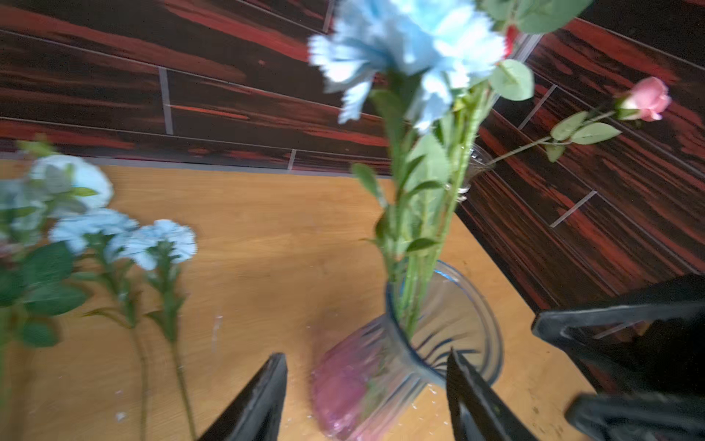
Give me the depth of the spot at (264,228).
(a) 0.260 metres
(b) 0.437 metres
b
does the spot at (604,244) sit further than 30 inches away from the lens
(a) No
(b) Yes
a
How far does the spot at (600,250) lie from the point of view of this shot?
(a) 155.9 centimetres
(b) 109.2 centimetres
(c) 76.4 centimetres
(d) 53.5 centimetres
d
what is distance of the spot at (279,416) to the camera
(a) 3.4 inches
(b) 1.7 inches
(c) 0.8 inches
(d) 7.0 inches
a
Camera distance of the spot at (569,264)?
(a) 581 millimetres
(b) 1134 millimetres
a
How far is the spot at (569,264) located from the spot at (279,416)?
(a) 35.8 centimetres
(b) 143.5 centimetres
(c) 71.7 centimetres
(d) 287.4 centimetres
c
